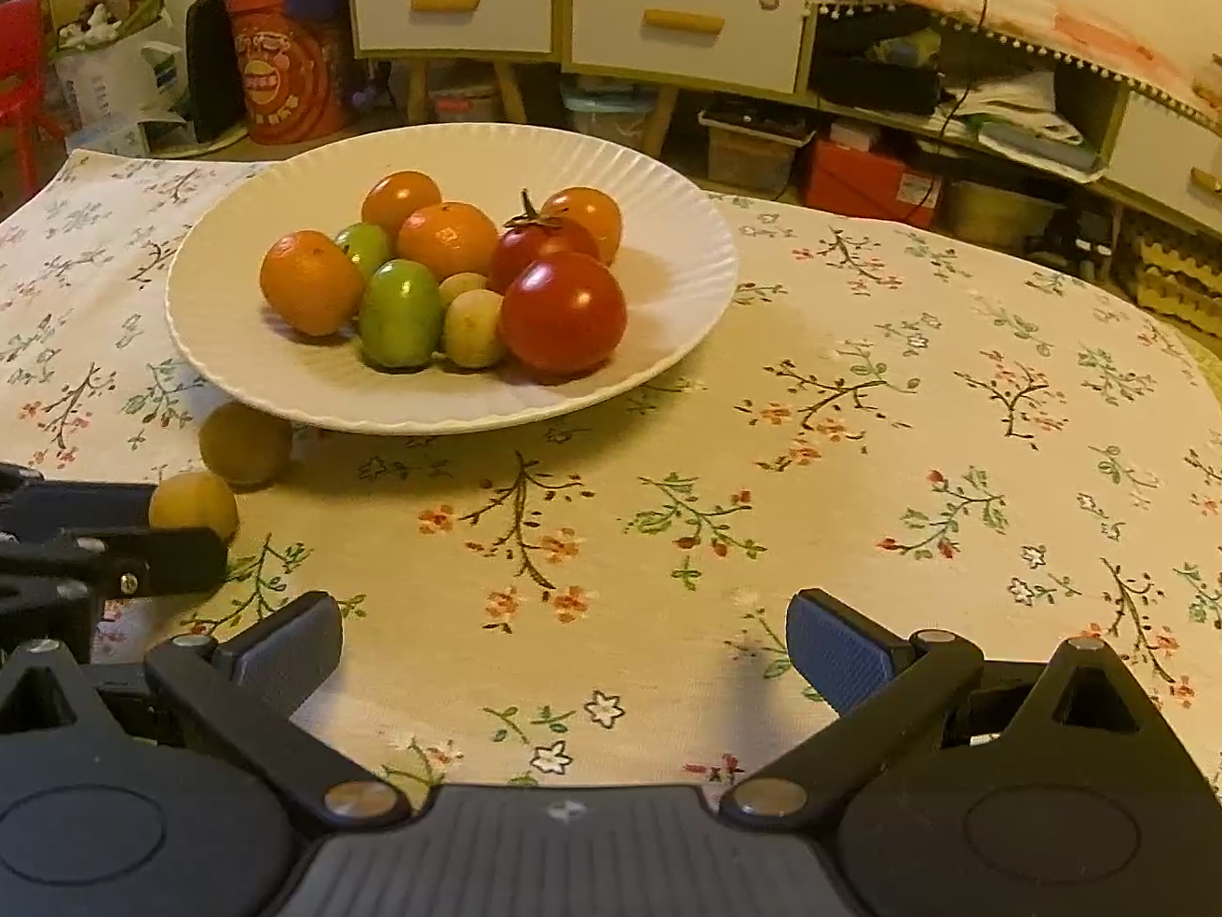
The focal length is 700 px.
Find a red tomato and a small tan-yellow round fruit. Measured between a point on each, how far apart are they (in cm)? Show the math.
Red tomato: pixel (566, 304), depth ≈ 18.6 cm
Small tan-yellow round fruit: pixel (245, 443), depth ≈ 19.7 cm
Gap in the image plane ≈ 10.5 cm
Depth gap = 19.7 - 18.6 = 1.1 cm
Total distance = sqrt(gap in the image plane^2 + depth gap^2) = sqrt(10.5^2 + 1.1^2) = 10.6 cm
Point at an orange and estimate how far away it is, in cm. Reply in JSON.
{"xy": [313, 282], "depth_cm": 21.0}
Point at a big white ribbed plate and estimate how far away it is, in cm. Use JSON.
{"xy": [674, 266], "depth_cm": 24.3}
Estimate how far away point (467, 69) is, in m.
1.10
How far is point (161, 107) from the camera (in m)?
1.26
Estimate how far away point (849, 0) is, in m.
0.80
